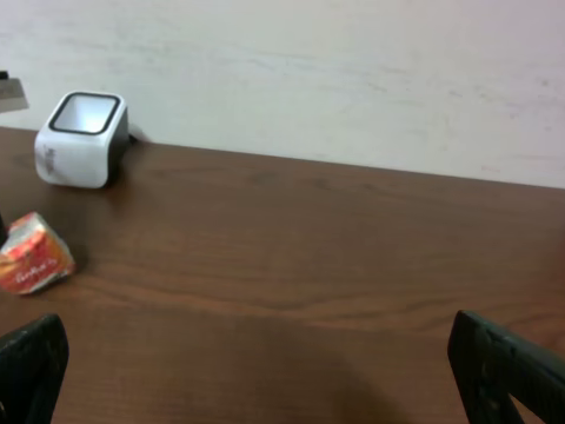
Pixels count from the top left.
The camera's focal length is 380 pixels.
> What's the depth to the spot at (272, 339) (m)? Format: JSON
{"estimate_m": 0.298}
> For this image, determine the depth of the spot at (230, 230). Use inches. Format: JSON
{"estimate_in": 16.3}
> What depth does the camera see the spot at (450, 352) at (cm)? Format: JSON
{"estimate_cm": 10.1}
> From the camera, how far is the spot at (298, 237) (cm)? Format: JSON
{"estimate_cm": 42.1}
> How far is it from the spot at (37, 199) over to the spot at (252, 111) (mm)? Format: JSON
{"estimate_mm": 308}
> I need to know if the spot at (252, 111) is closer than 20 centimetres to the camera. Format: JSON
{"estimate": false}
